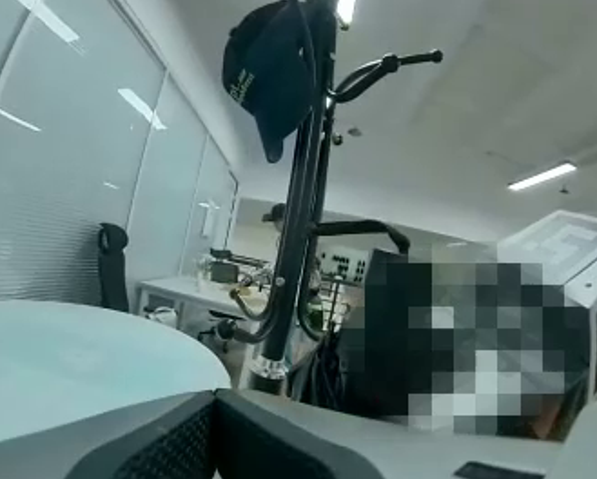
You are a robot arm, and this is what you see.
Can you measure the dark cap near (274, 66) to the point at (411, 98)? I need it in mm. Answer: 4030 mm
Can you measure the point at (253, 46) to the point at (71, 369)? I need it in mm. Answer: 819 mm
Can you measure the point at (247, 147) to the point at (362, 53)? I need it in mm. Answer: 2112 mm
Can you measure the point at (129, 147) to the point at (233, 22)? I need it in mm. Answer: 1487 mm
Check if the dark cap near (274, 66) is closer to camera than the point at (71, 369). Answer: yes
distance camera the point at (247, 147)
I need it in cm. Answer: 415.2 cm
